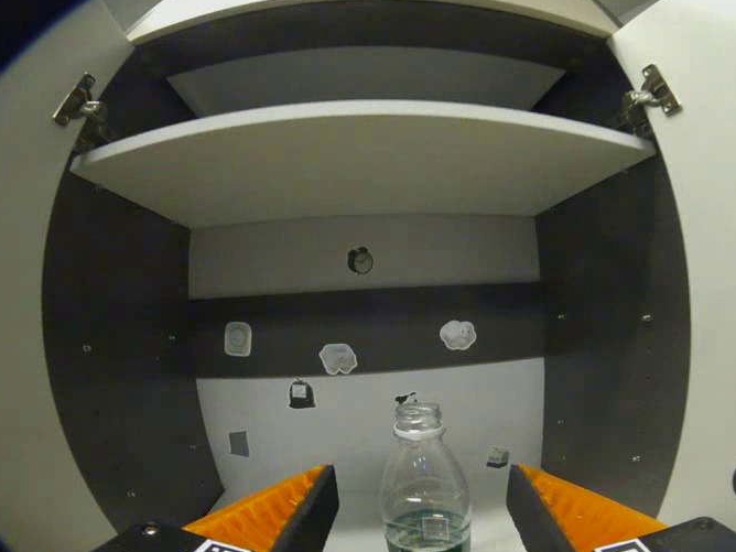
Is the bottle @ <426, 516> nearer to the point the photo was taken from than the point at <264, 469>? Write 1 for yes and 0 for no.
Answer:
1
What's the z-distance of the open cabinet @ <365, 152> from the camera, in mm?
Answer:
284
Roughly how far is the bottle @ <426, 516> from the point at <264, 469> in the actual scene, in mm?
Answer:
341
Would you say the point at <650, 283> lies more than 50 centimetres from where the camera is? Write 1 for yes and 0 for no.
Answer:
0
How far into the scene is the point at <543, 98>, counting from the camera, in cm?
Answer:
38.8
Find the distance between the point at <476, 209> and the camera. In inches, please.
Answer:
17.6
